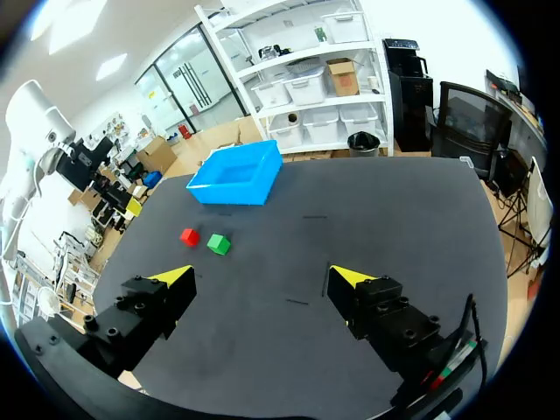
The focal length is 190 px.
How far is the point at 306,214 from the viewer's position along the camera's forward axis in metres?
0.355

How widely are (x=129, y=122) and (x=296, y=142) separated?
14.911ft

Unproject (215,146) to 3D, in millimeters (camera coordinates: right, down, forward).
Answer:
(-866, -931, 2806)

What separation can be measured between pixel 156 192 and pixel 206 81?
11.147 feet

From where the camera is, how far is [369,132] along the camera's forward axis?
1.242 m

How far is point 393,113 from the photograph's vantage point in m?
1.263

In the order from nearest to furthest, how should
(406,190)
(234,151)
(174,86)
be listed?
(406,190) < (234,151) < (174,86)

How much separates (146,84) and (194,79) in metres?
1.502

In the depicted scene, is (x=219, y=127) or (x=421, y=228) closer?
(x=421, y=228)

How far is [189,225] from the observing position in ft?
1.558

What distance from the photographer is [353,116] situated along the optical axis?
4.327 feet

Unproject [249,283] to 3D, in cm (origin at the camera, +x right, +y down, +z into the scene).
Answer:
(-3.4, 13.6, 29.9)

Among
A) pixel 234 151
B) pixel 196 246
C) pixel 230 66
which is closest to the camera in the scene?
pixel 196 246

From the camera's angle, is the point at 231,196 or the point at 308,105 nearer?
the point at 231,196

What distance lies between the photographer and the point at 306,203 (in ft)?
1.230

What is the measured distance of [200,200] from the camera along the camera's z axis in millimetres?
509

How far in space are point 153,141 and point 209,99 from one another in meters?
1.445

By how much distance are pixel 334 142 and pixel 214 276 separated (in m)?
1.470

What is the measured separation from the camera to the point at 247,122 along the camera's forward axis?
303.1 centimetres

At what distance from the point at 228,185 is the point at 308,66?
1.321 m

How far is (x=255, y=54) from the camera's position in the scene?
1.210m

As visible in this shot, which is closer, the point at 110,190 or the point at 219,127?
the point at 110,190

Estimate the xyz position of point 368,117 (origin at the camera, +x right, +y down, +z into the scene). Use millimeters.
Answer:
(763, -665, 1162)
